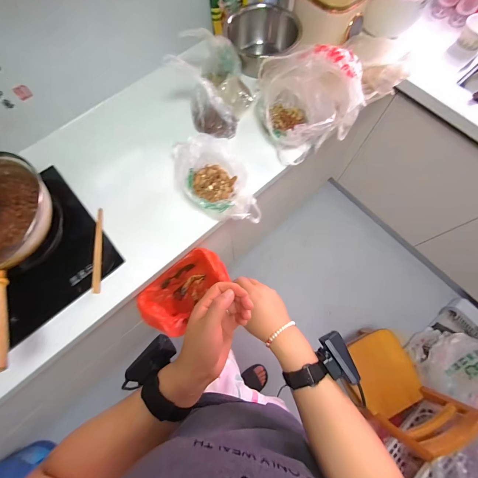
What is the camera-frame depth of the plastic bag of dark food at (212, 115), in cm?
75.2
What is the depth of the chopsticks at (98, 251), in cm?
66.8
